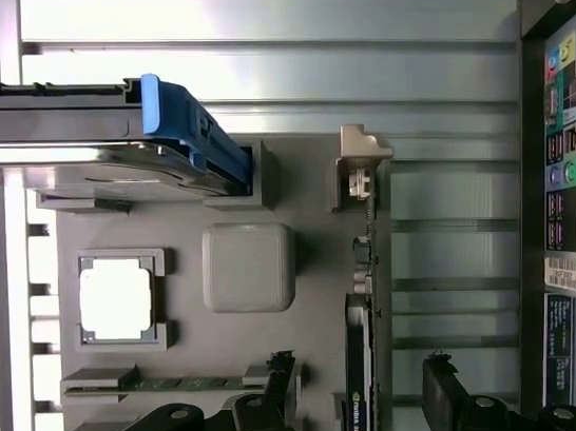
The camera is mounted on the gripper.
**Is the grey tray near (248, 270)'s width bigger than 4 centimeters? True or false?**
false

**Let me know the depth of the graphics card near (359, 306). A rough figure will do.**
Around 8 inches.

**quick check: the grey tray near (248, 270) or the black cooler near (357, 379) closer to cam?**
The grey tray is in front.

